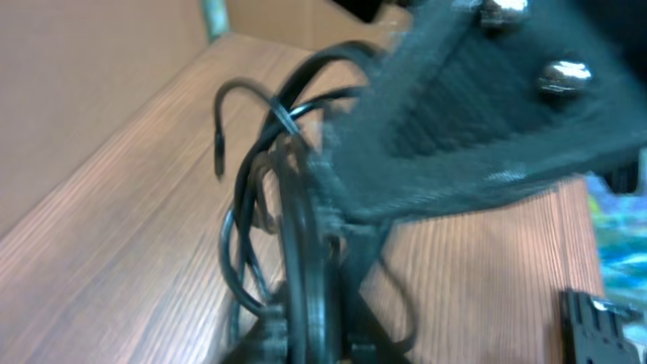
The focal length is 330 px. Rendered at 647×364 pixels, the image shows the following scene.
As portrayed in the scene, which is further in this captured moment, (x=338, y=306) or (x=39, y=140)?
(x=39, y=140)

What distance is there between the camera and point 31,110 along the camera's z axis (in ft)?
1.448

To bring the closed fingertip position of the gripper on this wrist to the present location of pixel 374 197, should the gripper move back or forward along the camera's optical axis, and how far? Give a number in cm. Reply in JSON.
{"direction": "back", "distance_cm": 3.6}

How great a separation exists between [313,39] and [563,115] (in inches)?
28.69

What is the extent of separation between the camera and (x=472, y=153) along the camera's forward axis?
2.58 inches

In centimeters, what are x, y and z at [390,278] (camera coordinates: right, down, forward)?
(8.9, 12.9, 44.0)

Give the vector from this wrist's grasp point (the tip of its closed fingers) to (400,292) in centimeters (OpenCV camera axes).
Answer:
(10.1, 11.1, 33.4)

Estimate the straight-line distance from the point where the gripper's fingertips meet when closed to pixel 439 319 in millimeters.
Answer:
374

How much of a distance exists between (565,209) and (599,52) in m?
0.557

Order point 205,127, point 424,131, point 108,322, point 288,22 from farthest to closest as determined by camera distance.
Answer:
point 288,22, point 205,127, point 108,322, point 424,131

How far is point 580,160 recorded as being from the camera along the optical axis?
6.6 centimetres

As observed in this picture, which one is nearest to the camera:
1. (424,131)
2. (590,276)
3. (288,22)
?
(424,131)

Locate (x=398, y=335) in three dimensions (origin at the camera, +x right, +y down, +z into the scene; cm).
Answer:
(9.1, 18.6, 39.9)

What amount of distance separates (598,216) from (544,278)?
551 millimetres

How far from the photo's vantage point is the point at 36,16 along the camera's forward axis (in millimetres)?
415

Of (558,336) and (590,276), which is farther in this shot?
(590,276)

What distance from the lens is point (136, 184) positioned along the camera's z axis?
0.514 metres

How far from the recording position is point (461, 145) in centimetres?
6.7

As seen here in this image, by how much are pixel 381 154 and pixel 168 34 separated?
2.317 feet

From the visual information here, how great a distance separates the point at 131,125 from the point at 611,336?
0.768m

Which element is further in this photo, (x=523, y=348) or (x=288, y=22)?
(x=288, y=22)

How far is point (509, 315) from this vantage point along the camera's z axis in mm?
418

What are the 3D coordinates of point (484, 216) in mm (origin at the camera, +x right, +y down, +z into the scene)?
(248, 53, 506)

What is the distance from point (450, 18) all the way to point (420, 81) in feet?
0.056

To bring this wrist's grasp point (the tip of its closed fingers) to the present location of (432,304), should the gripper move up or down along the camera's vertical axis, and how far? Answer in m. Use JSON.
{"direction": "down", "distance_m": 0.124}

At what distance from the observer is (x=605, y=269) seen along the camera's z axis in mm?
969

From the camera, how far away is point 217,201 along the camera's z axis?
1.646 feet
